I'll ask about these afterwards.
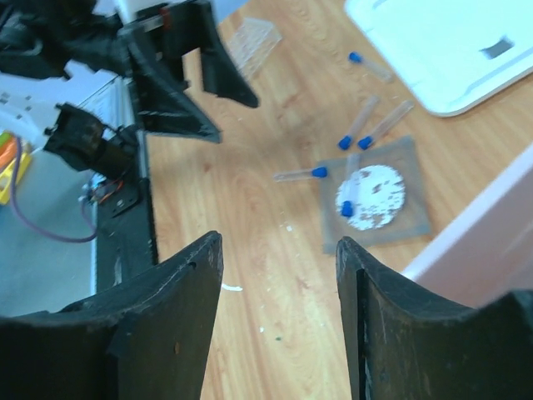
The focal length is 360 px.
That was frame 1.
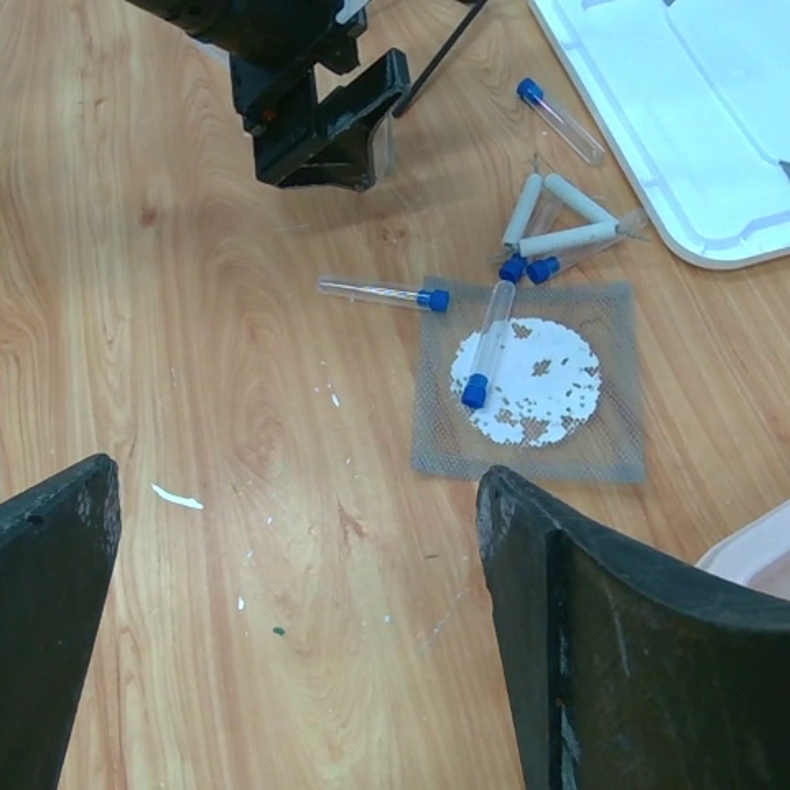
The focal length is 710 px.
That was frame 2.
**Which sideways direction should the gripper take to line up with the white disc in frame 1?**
right

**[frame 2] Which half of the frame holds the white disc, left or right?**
right

